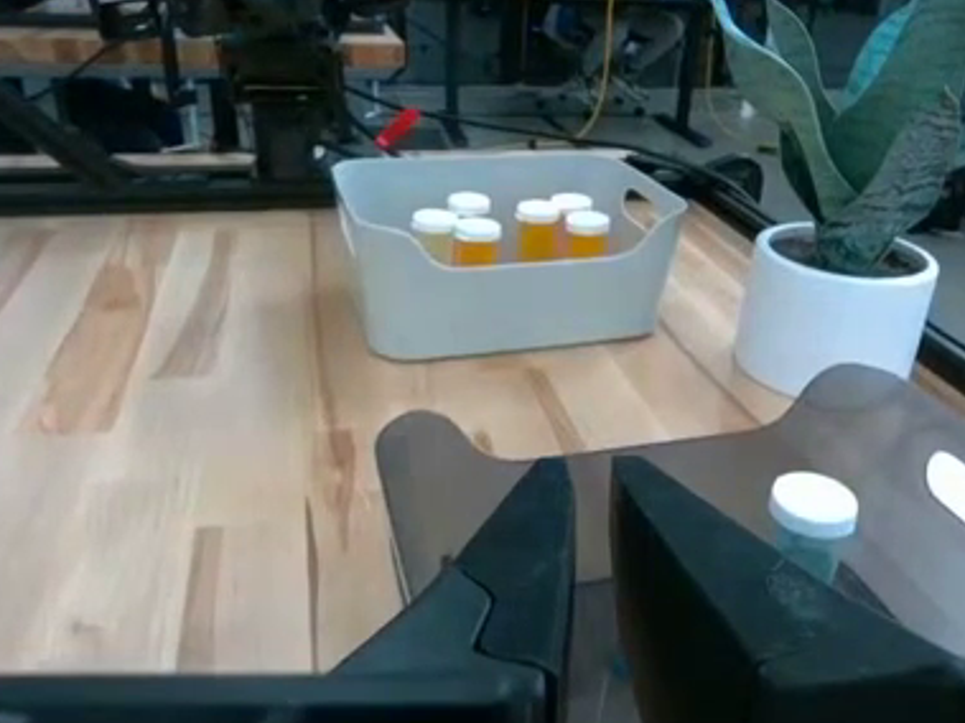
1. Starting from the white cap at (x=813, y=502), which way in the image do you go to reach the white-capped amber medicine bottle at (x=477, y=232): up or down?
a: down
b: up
b: up
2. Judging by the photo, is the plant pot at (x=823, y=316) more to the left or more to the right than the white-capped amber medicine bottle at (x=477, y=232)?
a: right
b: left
a: right
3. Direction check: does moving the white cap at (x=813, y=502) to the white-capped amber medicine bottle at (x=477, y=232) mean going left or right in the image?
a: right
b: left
b: left
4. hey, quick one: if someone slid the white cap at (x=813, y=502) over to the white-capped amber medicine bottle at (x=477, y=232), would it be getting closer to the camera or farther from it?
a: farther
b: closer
a: farther
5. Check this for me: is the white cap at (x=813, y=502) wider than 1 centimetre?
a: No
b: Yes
b: Yes
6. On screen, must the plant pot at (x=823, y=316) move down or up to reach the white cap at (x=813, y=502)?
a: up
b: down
b: down
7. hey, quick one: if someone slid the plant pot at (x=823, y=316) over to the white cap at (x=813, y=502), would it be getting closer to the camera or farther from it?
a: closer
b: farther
a: closer
